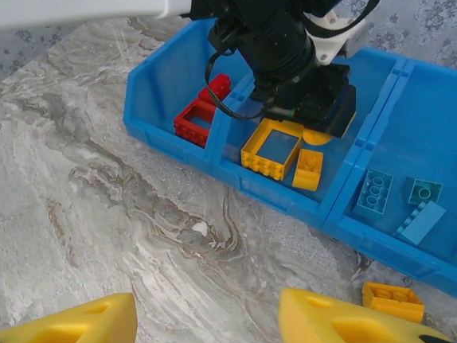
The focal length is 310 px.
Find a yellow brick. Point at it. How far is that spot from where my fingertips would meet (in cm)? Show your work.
Where the fingertips would meet: at (206, 305), depth ≈ 9.3 cm
Yellow brick: at (308, 169), depth ≈ 41.2 cm
Ahead = object depth − fingertip depth = 41.2 − 9.3 = 31.9 cm
Right of the fingertips ≈ 13.9 cm
Down from the fingertips ≈ -6.0 cm
Total distance = √(ahead² + right² + down²) = √(31.9² + 13.9² + (-6.0)²) = 35.3 cm
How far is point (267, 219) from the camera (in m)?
0.405
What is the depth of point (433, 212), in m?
0.354
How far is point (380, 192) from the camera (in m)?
0.384
